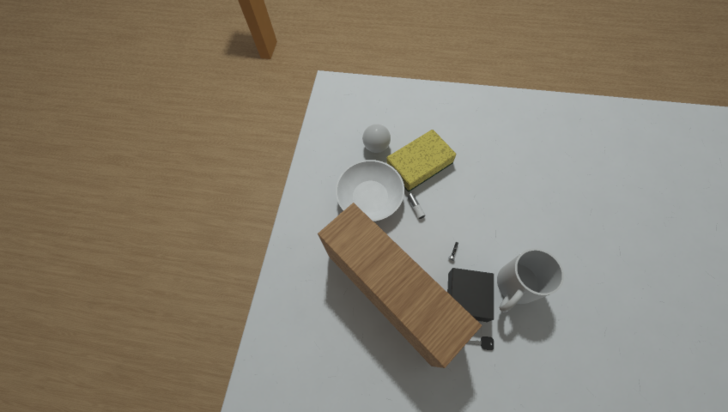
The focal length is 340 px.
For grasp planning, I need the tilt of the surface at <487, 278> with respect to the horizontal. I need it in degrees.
0

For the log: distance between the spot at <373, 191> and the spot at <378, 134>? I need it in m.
0.110

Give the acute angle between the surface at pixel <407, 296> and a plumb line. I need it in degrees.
90

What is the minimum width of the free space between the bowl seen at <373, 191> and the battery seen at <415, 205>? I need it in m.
0.018

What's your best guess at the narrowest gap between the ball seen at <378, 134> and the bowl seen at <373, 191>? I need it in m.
0.026

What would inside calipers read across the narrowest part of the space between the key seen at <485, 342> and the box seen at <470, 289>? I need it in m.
0.022

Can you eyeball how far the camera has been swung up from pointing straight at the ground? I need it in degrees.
24

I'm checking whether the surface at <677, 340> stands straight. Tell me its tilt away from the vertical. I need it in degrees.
90

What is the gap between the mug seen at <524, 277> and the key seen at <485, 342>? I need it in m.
0.047

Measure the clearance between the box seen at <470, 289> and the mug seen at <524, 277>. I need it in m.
0.008

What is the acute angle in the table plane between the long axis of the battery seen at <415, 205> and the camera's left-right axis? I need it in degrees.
67

